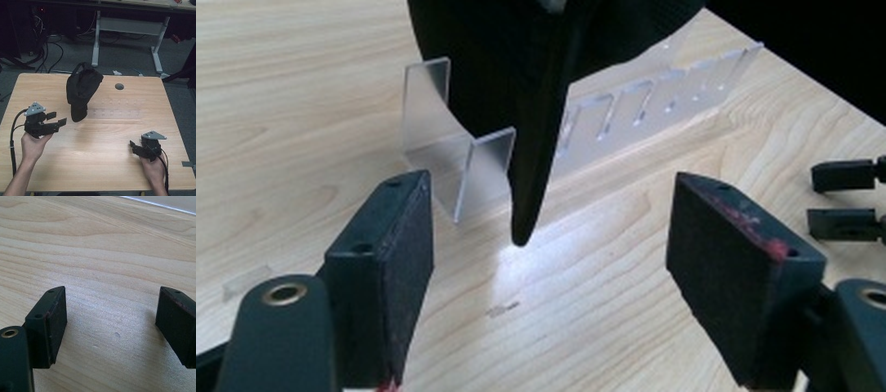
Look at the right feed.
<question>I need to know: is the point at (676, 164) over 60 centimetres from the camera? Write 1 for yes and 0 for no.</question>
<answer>0</answer>
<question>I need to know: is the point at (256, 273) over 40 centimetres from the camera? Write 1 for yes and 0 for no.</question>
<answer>0</answer>
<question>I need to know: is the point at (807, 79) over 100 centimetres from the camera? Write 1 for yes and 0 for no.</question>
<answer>0</answer>
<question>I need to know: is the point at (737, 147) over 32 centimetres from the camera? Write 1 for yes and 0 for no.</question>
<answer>1</answer>
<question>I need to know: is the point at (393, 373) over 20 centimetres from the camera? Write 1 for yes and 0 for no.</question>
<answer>0</answer>
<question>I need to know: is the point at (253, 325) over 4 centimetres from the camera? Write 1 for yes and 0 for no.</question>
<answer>1</answer>
